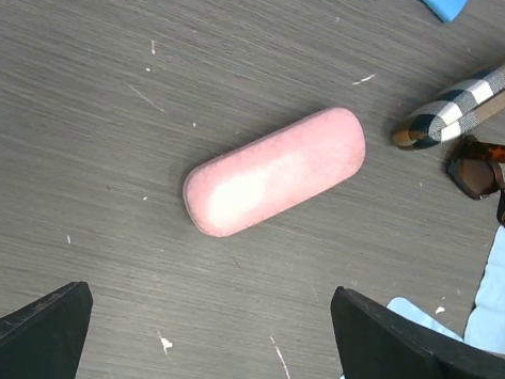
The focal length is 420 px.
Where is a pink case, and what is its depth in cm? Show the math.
Position in the image: (264, 178)
Edges: (188, 212), (362, 134)
Size in pixels = sqrt((362 - 188)^2 + (212 - 134)^2) = 191 px
Real size: about 15.7 cm
Distance from the camera = focal length * real size / size in pixels = 420 * 15.7 / 191 = 34.5 cm
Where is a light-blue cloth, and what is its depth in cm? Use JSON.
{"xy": [446, 2], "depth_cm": 36.7}
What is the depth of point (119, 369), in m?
0.361
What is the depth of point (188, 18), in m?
0.331
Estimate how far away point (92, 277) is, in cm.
34.5
